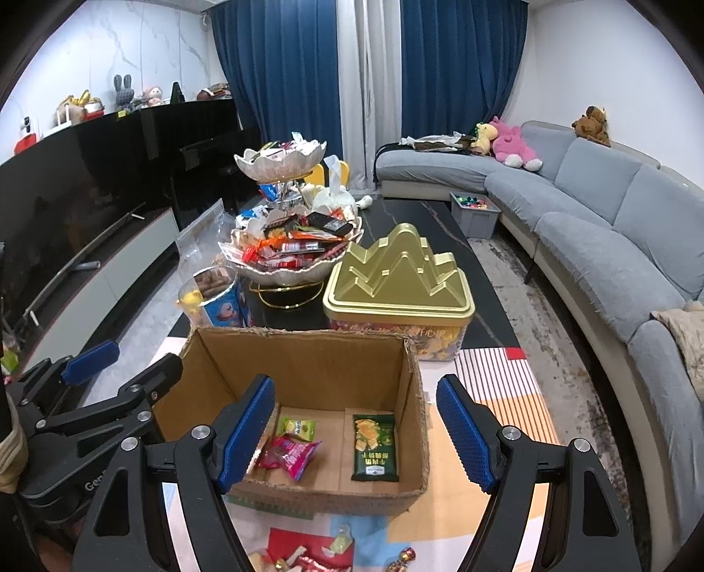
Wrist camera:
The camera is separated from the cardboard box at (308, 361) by 27.4 centimeters.
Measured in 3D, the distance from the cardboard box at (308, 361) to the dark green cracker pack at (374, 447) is 12.6 centimeters.
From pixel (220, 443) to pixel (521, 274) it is 149.6 centimeters.
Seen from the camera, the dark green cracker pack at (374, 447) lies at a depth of 27.9 centimeters.
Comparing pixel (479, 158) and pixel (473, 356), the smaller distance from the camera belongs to pixel (473, 356).
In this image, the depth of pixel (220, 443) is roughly 6.7 centimeters.
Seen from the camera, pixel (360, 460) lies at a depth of 26.7 centimeters.
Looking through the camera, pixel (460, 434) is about 7.9 centimeters away.
